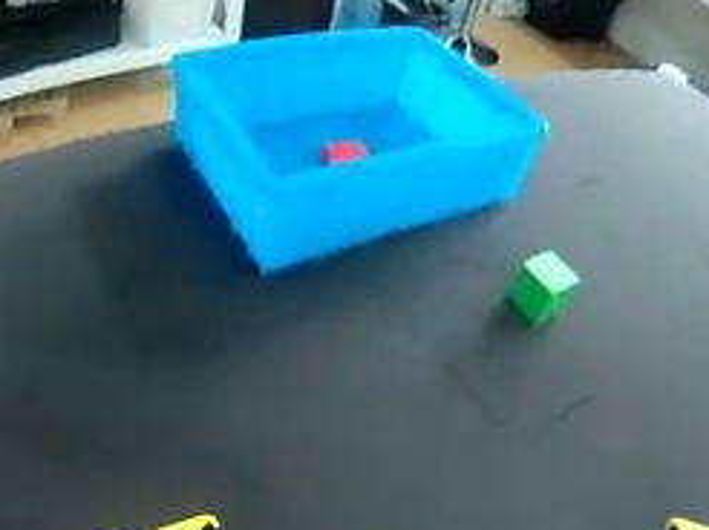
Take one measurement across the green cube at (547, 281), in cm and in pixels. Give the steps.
True size ~ 4.7 cm
Edge pixels: (515, 313), (566, 263)
Size in the image = sqrt((566 - 515)**2 + (313 - 263)**2) = 71 px
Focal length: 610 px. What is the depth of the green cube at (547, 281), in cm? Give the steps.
Depth = focal length * true size / size in the image = 610 * 4.7 / 71 = 40.4 cm
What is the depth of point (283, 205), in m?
0.32
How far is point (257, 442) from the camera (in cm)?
28.1
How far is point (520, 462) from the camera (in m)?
0.31
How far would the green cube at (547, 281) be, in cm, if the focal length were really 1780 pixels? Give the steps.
Depth = focal length * true size / size in the image = 1780 * 4.7 / 71 = 117.8 cm
